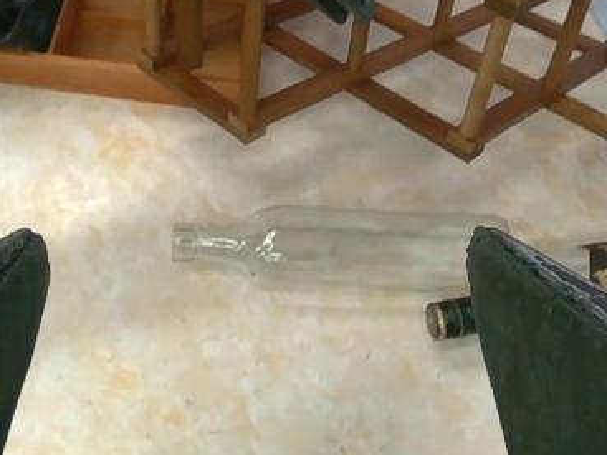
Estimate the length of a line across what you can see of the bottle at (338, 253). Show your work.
Actual span ≈ 6.2 cm
Edge pixels: (337, 285), (340, 211)
Span in pixels = √((340 - 337)² + (285 - 211)²) = 74 px
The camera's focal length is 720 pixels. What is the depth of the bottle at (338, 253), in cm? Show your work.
Distance from the camera = focal length × actual span / span in pixels = 720 × 6.2 / 74 = 60.3 cm
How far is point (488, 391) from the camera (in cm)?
54.7
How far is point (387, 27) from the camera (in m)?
0.63
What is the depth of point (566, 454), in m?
0.10
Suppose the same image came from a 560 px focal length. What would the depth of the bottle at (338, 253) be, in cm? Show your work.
Distance from the camera = focal length × actual span / span in pixels = 560 × 6.2 / 74 = 46.9 cm
